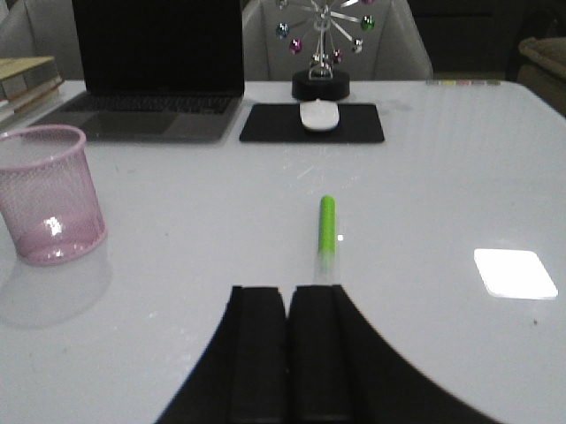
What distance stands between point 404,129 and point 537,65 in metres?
1.10

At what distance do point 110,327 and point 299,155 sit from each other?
13.06 inches

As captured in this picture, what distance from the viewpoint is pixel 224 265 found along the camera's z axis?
1.280ft

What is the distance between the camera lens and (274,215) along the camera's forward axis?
0.46 meters

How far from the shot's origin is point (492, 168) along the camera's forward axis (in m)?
0.54

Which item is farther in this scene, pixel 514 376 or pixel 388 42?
pixel 388 42

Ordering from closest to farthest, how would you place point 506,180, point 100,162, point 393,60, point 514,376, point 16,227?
1. point 514,376
2. point 16,227
3. point 506,180
4. point 100,162
5. point 393,60

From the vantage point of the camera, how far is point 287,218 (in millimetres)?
452

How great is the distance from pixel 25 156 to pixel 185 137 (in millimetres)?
238

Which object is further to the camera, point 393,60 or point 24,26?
point 24,26

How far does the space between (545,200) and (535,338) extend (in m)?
0.21

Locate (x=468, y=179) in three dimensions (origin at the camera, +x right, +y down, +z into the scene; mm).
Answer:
(219, -26, 511)

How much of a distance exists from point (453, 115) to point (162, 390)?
1.963 feet

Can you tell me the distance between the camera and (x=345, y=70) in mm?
984

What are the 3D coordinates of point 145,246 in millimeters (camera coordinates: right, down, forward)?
(-129, 43, 417)

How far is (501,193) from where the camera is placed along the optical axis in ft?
1.58

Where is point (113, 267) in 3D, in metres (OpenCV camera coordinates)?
(-0.149, 0.059, 0.392)

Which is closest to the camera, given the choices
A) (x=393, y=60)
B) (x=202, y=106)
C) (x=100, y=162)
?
(x=100, y=162)

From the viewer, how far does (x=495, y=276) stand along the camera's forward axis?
0.37 meters

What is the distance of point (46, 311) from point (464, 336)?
320mm

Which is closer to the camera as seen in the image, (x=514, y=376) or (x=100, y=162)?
(x=514, y=376)

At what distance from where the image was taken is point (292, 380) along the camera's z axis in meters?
0.09

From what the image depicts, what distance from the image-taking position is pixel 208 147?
24.12 inches
